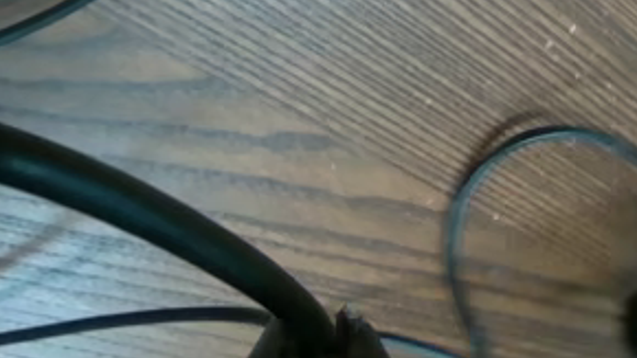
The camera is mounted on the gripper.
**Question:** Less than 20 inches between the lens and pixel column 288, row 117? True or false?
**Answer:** true

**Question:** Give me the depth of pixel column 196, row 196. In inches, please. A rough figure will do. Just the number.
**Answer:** 10

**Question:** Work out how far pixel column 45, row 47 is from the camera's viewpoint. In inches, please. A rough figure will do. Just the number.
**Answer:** 8

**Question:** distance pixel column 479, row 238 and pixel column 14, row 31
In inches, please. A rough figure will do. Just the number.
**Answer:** 7

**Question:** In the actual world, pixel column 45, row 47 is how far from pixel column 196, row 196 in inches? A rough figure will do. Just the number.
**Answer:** 3

